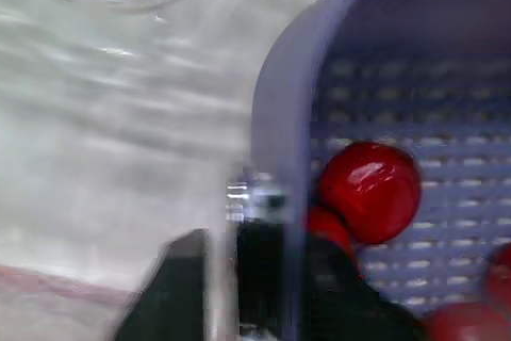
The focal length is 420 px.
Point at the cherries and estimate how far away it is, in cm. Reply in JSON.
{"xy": [368, 191], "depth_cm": 11.6}
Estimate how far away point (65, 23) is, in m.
0.116
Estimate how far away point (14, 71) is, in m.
0.118
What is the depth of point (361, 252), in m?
0.137
